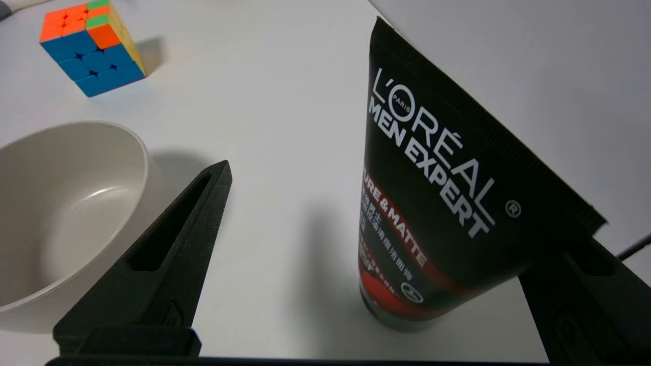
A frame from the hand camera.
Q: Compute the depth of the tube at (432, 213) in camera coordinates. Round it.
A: 9cm
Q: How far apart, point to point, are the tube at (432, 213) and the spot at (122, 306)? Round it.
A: 7cm
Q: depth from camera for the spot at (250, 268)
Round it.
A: 20cm
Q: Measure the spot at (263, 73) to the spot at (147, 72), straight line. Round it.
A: 12cm
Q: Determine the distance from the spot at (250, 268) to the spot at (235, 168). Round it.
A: 8cm
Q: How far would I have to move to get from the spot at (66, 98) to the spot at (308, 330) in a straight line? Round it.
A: 32cm
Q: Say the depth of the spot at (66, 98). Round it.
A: 31cm
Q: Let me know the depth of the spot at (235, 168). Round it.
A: 24cm
